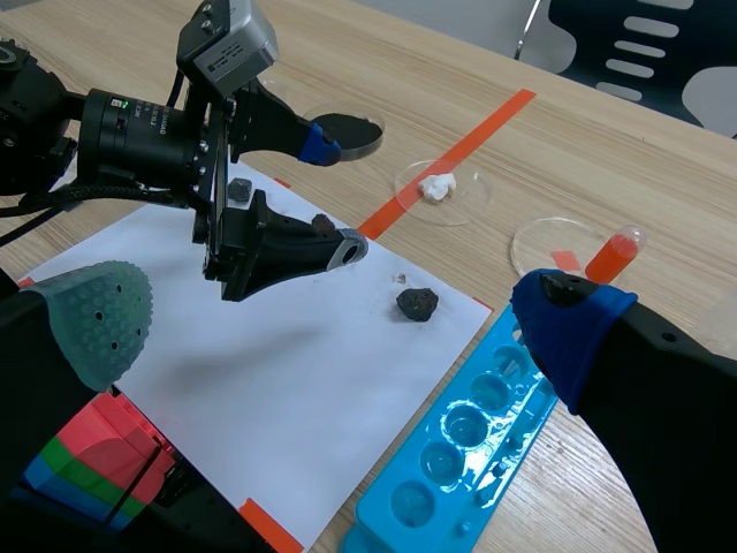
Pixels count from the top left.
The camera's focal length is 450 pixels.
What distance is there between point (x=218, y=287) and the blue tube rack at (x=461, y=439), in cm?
21.2 centimetres.

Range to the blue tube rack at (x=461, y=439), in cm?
27.1 centimetres.

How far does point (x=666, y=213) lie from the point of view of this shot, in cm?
42.5 centimetres.

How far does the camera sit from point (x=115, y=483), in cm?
25.8 centimetres.

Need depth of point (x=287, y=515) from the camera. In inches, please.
10.0 inches.

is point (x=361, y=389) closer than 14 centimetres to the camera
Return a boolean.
False

